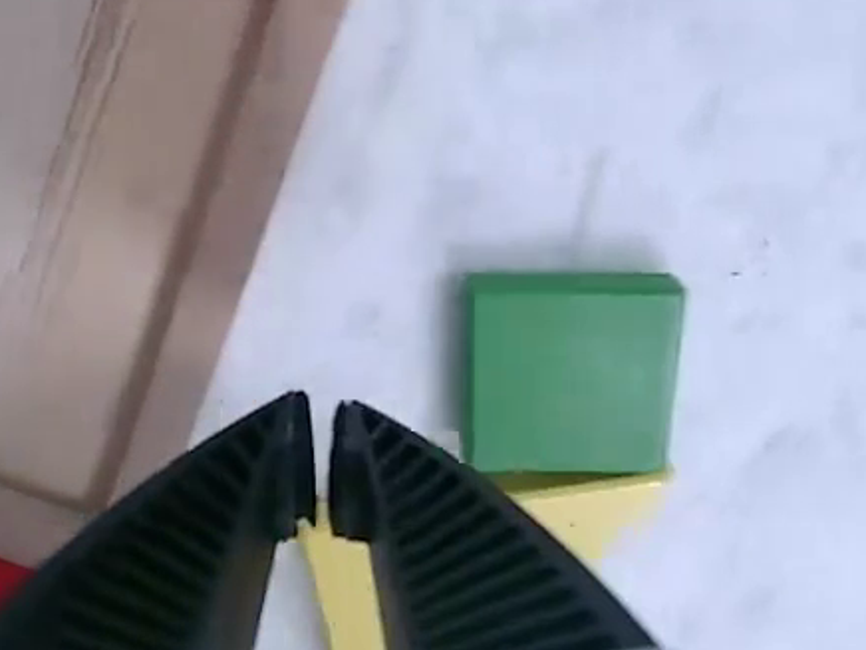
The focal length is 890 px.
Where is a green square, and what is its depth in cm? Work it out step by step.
Pixel: (571, 352)
Endpoints: (467, 372), (676, 372)
Apparent size = 676 - 467 = 209 px
Real size ≈ 3.5 cm
Distance = focal length × real size / apparent size = 890 × 3.5 / 209 = 14.9 cm
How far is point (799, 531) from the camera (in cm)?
17.2
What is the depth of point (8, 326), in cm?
16.4
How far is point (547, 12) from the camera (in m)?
0.141
